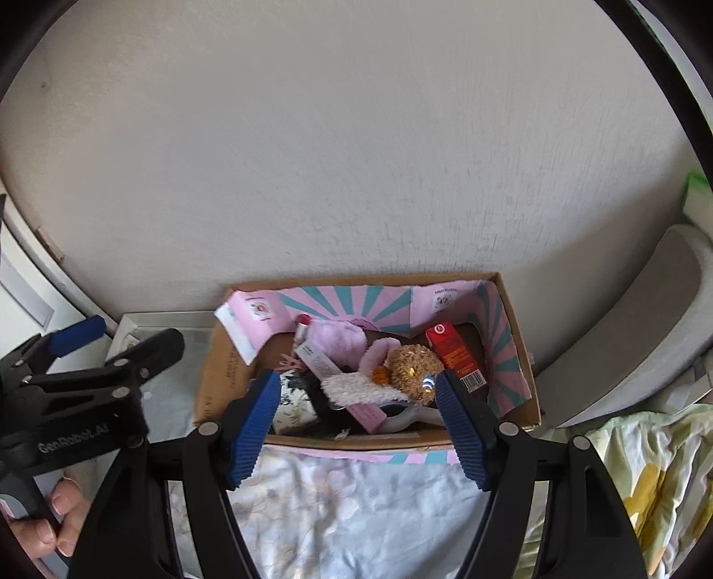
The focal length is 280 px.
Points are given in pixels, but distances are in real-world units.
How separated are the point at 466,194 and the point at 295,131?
0.539ft

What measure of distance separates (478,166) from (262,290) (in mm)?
270

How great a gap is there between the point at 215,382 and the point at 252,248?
15.4cm

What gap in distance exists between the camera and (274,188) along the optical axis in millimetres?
230

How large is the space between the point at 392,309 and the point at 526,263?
0.184m

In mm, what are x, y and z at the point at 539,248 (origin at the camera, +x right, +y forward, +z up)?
(224, 280, 64)

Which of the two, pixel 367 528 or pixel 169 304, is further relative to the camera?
pixel 169 304

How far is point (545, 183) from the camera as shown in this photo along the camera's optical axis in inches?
8.31

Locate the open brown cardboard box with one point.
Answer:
[517,352]

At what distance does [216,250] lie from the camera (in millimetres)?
284

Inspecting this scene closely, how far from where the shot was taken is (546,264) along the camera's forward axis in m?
0.299

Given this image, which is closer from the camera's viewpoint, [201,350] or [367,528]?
[367,528]

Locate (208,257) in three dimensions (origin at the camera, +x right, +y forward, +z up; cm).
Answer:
(-18.0, 29.3, 5.2)

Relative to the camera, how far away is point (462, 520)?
0.204 m

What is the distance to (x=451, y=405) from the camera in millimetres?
91

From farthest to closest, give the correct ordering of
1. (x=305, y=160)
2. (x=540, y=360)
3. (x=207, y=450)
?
(x=540, y=360)
(x=305, y=160)
(x=207, y=450)

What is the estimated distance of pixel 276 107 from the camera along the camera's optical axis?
170mm

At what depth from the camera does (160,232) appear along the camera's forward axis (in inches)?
10.22

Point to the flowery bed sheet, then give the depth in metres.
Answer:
(338, 503), 0.236 metres
